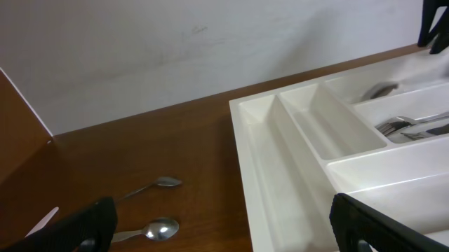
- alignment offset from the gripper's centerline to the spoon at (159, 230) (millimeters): left 81 and down 167
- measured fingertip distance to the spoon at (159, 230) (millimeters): 224
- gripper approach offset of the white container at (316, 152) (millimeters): 164
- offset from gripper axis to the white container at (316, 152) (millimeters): right 111 and down 79
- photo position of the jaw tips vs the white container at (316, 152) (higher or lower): lower
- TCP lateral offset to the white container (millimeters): right 111
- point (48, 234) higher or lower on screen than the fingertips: lower
